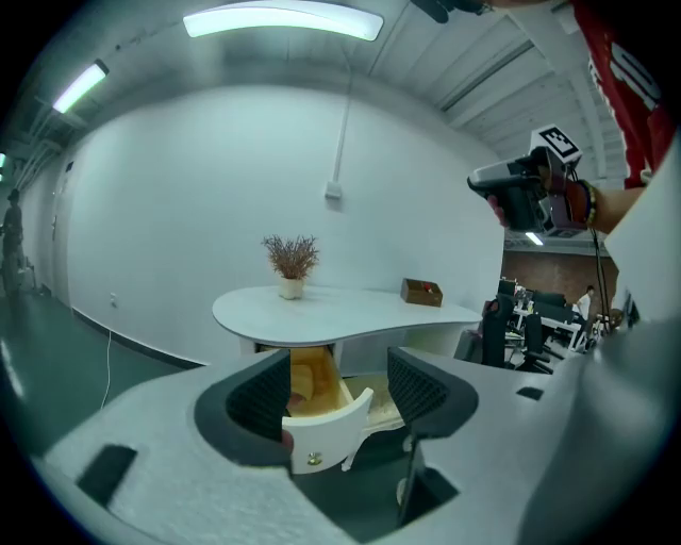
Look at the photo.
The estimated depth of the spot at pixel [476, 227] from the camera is 122.7cm.
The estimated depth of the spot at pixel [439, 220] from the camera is 111.8cm.
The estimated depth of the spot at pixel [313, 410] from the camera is 38.5cm.
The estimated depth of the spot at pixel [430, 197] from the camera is 108.2cm.
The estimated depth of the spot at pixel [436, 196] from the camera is 109.4cm.
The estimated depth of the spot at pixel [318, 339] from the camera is 34.9cm.
